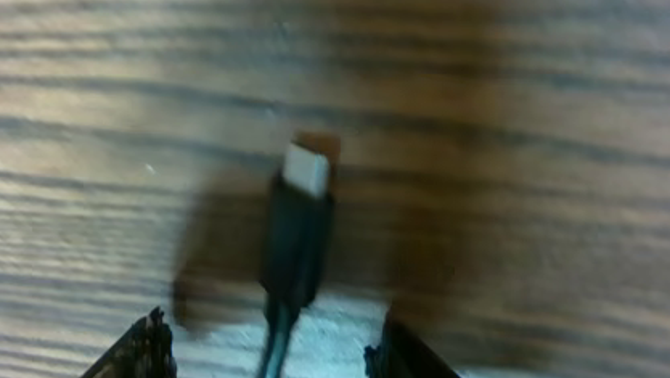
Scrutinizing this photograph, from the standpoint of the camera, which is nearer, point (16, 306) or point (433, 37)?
point (433, 37)

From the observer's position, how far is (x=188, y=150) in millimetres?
90

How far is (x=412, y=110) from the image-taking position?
85 mm

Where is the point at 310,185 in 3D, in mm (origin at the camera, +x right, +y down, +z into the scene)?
(-4, -1, 90)

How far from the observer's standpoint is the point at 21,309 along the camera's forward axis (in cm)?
10.6

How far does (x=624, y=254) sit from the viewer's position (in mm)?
91

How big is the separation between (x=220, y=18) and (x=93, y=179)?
0.128ft

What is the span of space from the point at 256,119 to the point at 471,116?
0.04 metres

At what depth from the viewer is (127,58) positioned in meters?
0.09

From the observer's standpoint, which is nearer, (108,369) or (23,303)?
(108,369)

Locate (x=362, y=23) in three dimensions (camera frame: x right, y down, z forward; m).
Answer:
(0.004, -0.026, 0.081)

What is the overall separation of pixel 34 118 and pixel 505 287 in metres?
0.09

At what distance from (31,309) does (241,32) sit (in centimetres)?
7.5

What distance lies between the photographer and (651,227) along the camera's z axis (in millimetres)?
89

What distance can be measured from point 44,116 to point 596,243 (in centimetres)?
9.9

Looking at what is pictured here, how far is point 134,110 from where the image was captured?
88 mm

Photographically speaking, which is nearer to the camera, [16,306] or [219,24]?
[219,24]

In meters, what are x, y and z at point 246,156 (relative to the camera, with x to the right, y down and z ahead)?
(-0.016, -0.006, 0.090)

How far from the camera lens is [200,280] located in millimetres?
99

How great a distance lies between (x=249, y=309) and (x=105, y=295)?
1.19 inches

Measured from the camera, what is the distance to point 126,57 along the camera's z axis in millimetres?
85
